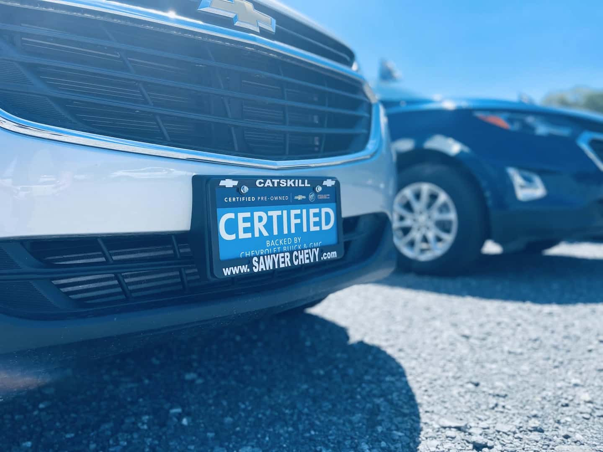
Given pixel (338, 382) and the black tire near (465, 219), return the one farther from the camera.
The black tire near (465, 219), I'd say.
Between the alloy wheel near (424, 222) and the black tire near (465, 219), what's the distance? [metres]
~0.282 metres
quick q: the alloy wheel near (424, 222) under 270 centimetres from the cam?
Nope.
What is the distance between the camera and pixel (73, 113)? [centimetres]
Approximately 261.2 centimetres.
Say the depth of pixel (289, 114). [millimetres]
3039 millimetres.
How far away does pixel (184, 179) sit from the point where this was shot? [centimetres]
About 270.7 centimetres from the camera.
